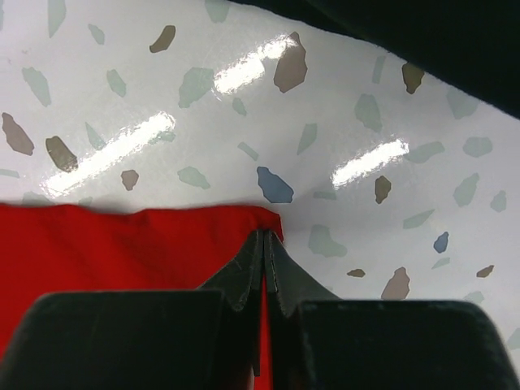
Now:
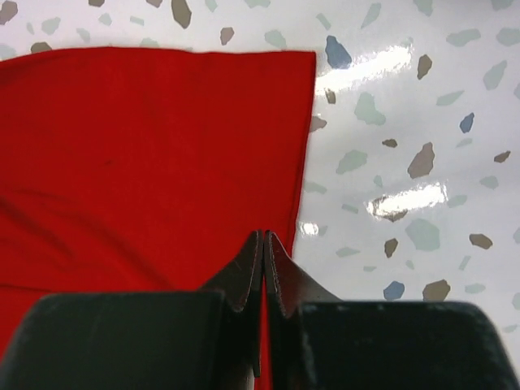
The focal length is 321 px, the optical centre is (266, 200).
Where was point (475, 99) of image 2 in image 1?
[448, 217]
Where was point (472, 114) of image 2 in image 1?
[446, 232]
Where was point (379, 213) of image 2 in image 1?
hidden
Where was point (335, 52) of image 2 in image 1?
[271, 184]
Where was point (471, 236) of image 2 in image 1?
hidden
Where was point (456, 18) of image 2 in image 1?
[412, 131]
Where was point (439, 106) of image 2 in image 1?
[407, 229]
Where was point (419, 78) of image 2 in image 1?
[379, 202]
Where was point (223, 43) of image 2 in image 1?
[129, 188]
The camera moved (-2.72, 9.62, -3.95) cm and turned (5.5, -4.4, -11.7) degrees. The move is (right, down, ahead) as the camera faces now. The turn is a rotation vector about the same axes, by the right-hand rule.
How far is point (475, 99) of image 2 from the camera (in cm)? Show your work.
In image 1: (448, 217)
Lens distortion: small
With the camera's turn undone = (448, 217) rotated by (-5.5, 4.4, 11.7) degrees = (474, 291)
Shift in y = 291 − 99 = 192 px
Pixels from centre = 291 − 200 = 91 px
Depth = (focal length × move down − pixels from centre × move ahead) / shift = (321 × 9.62 − 91 × (-3.95)) / 192 = (3088.02 − (-359.45)) / 192 = 3447.47 / 192 = 18.0 cm
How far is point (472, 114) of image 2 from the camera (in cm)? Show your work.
In image 1: (446, 232)
Lens distortion: small
With the camera's turn undone = (446, 232) rotated by (-5.5, 4.4, 11.7) degrees = (470, 307)
Shift in y = 307 − 114 = 193 px
Pixels from centre = 307 − 200 = 107 px
Depth = (focal length × move down − pixels from centre × move ahead) / shift = (321 × 9.62 − 107 × (-3.95)) / 193 = (3088.02 − (-422.65)) / 193 = 3510.67 / 193 = 18.2 cm
